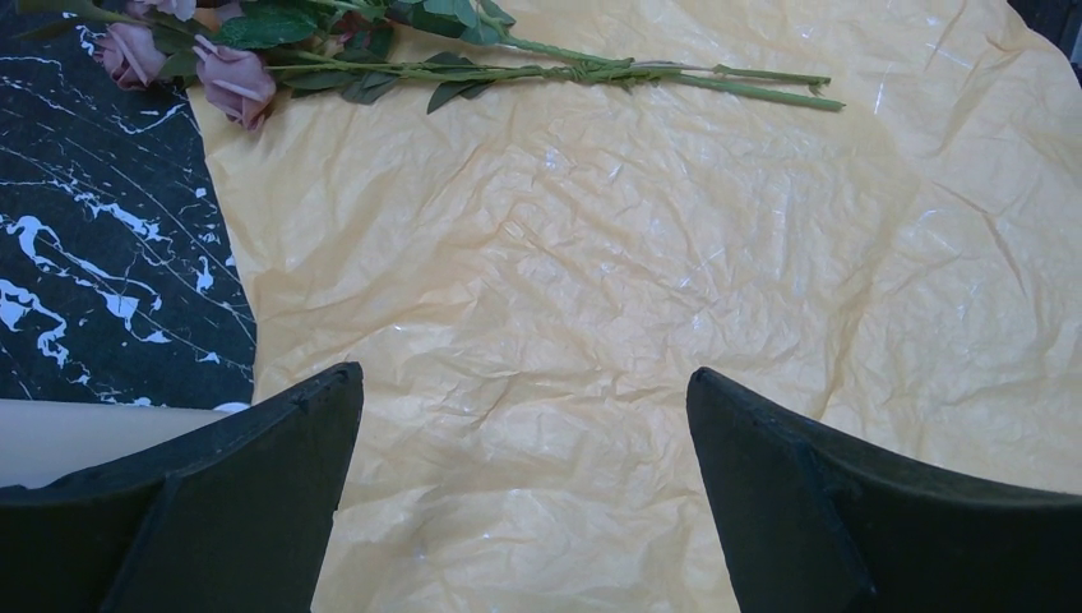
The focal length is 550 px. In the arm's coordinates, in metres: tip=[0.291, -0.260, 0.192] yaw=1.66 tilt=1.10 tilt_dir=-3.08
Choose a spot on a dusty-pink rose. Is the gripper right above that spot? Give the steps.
Dusty-pink rose: pixel (237, 83)
Spot straight below the gripper: (510, 407)
Error right in the image ≈ -0.154 m
Error up in the image ≈ 0.174 m
Image right, in the arm's axes = (cos(yaw), sin(yaw)) = (cos(1.66), sin(1.66)) = (-0.089, 0.996)
Image up, in the arm's axes = (-sin(yaw), cos(yaw)) = (-0.996, -0.089)
Move = error right · image right + error up · image up = -0.154 · (-0.089, 0.996) + 0.174 · (-0.996, -0.089) = (-0.160, -0.169) m
New position = tip + move = (0.291, -0.260) + (-0.160, -0.169) = (0.131, -0.429) m
Distance to move = √((-0.160)² + (-0.169)²) = 0.233 m
Lined up (within 0.02 m)? 0.233 ≥ 0.02, so no
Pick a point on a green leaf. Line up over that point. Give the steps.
Green leaf: pixel (58, 28)
Spot straight below the gripper: (510, 407)
Error right in the image ≈ -0.291 m
Error up in the image ≈ 0.236 m
Image right, in the arm's axes = (cos(yaw), sin(yaw)) = (cos(1.66), sin(1.66)) = (-0.089, 0.996)
Image up, in the arm's axes = (-sin(yaw), cos(yaw)) = (-0.996, -0.089)
Move = error right · image right + error up · image up = -0.291 · (-0.089, 0.996) + 0.236 · (-0.996, -0.089) = (-0.209, -0.311) m
New position = tip + move = (0.291, -0.260) + (-0.209, -0.311) = (0.082, -0.571) m
Distance to move = √((-0.209)² + (-0.311)²) = 0.375 m
Lined up already (within 0.02 m)? 0.375 ≥ 0.02, so no
